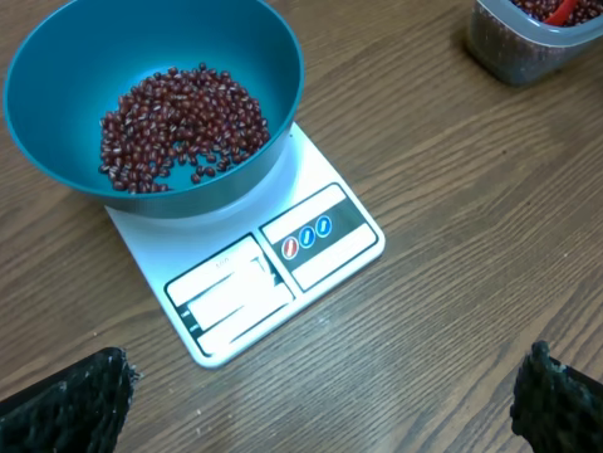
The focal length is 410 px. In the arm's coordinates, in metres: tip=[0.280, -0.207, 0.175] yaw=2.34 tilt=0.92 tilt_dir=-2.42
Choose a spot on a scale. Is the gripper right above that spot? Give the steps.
Scale: at (241, 263)
Where the gripper would land: (310, 410)
Offset right in the picture: about -0.050 m
Offset up in the picture: about 0.088 m
Picture right, in the arm's axes = (cos(yaw), sin(yaw)) = (cos(2.34), sin(2.34)) = (-0.696, 0.718)
Picture up, in the arm's axes = (-sin(yaw), cos(yaw)) = (-0.718, -0.696)
Move = offset right * picture right + offset up * picture up = -0.050 * (-0.696, 0.718) + 0.088 * (-0.718, -0.696) = (-0.028, -0.097) m
New position = tip + move = (0.280, -0.207) + (-0.028, -0.097) = (0.252, -0.304) m
Distance to move = sqrt((-0.028)^2 + (-0.097)^2) = 0.101 m
Lined up (within 0.02 m)? 0.101 >= 0.02, so no
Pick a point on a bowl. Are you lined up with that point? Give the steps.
Bowl: at (104, 42)
Where the gripper would land: (310, 410)
Offset right in the picture: about -0.150 m
Offset up in the picture: about 0.225 m
Picture right, in the arm's axes = (cos(yaw), sin(yaw)) = (cos(2.34), sin(2.34)) = (-0.696, 0.718)
Picture up, in the arm's axes = (-sin(yaw), cos(yaw)) = (-0.718, -0.696)
Move = offset right * picture right + offset up * picture up = -0.150 * (-0.696, 0.718) + 0.225 * (-0.718, -0.696) = (-0.057, -0.264) m
New position = tip + move = (0.280, -0.207) + (-0.057, -0.264) = (0.223, -0.471) m
Distance to move = sqrt((-0.057)^2 + (-0.264)^2) = 0.270 m
Lined up (within 0.02 m)? 0.270 >= 0.02, so no
